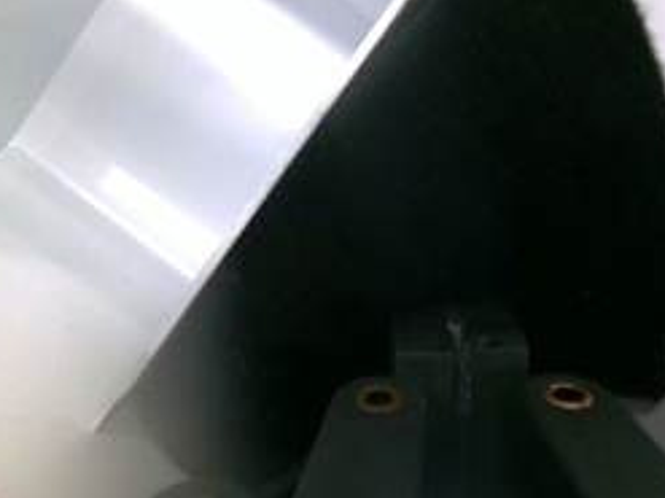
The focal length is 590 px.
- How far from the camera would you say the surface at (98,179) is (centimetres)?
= 13.6
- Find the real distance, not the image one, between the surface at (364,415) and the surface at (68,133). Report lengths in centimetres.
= 10.3
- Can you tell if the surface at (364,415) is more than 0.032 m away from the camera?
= yes
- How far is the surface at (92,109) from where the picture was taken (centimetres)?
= 13.4
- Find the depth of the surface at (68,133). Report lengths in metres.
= 0.135
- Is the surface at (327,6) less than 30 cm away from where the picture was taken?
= yes
